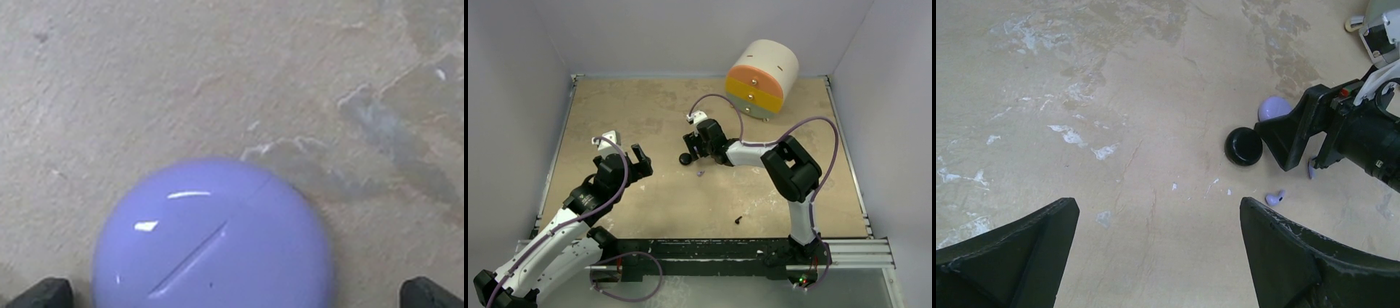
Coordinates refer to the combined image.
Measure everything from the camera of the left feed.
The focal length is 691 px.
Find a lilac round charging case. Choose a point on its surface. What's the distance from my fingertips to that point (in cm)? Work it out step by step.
Where the fingertips would meet: pixel (235, 292), depth: about 15.0 cm
Lilac round charging case: pixel (214, 277), depth: about 13.7 cm
Ahead = object depth - fingertip depth = 13.7 - 15.0 = -1.3 cm
Right of the fingertips: about -0.4 cm
Down from the fingertips: about -0.4 cm
Total distance = sqrt(ahead^2 + right^2 + down^2) = sqrt((-1.3)^2 + (-0.4)^2 + (-0.4)^2) = 1.4 cm
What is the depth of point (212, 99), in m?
0.153
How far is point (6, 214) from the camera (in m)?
0.153
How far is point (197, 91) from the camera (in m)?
0.153
